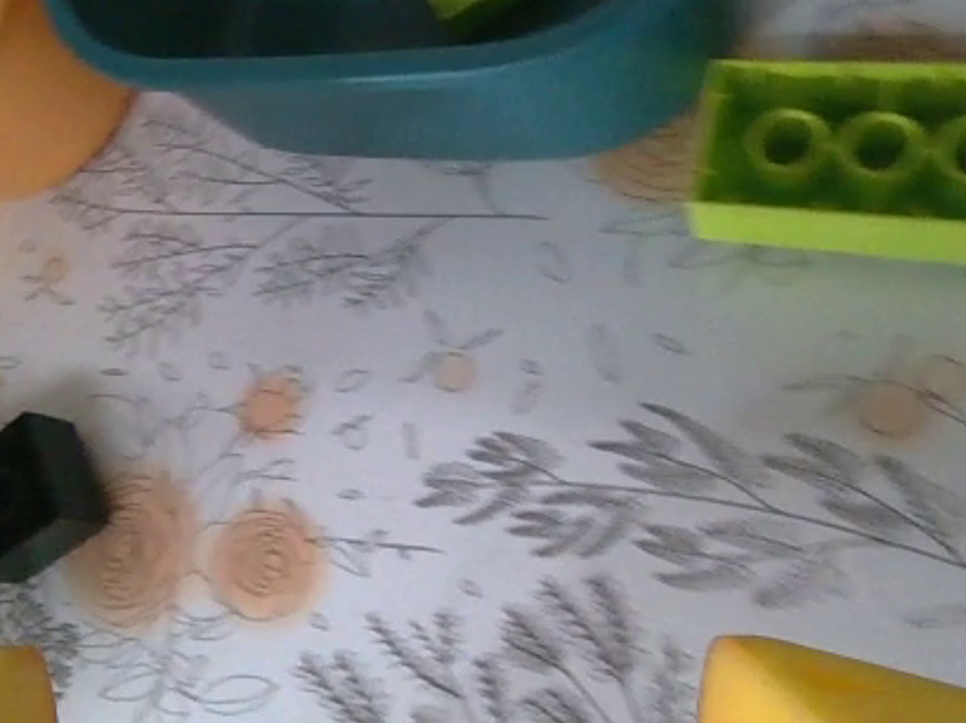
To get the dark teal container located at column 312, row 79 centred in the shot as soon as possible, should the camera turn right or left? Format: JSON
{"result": "left"}
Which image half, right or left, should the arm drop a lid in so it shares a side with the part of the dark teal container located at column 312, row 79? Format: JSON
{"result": "left"}
